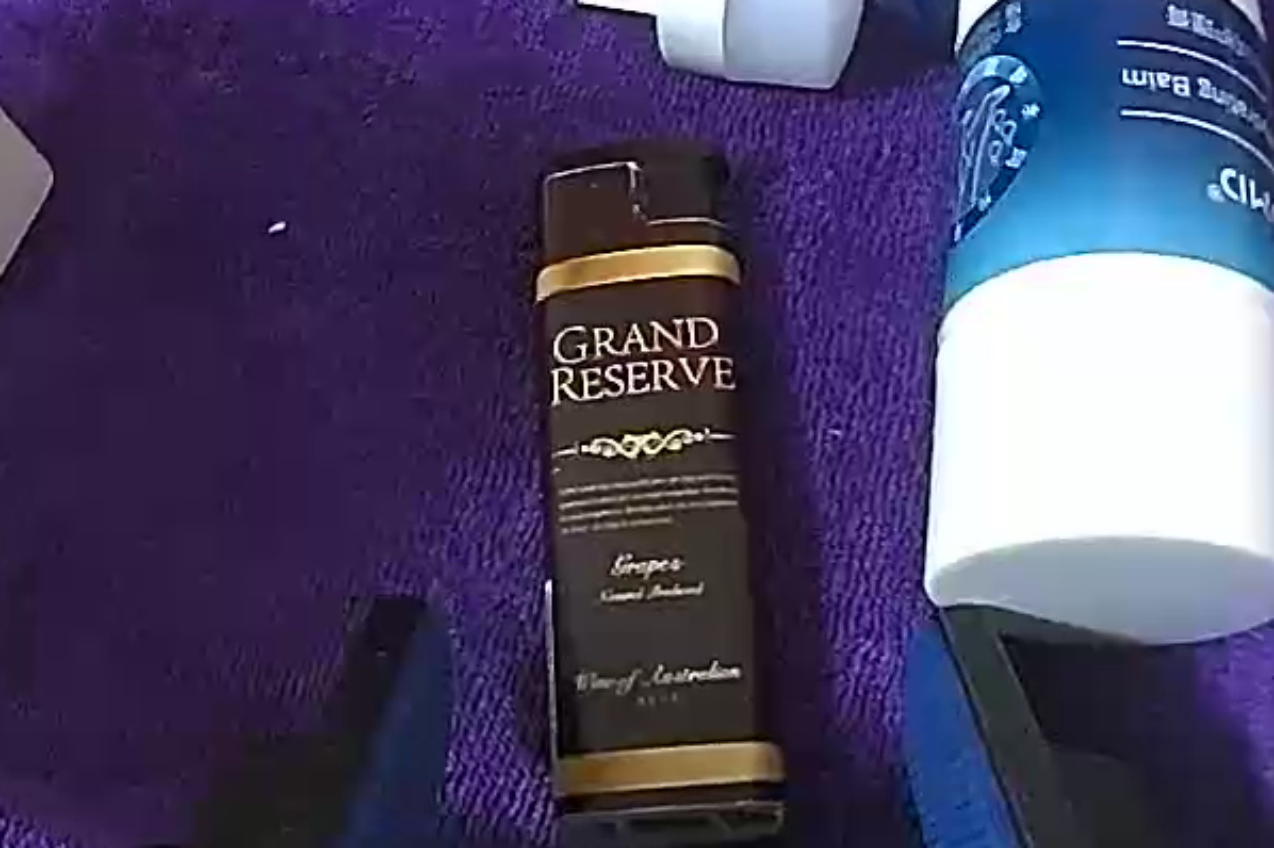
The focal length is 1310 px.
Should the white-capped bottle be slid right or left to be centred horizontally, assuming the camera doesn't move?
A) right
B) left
B
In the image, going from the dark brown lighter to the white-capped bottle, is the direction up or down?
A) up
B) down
A
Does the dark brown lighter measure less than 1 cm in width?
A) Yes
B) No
B
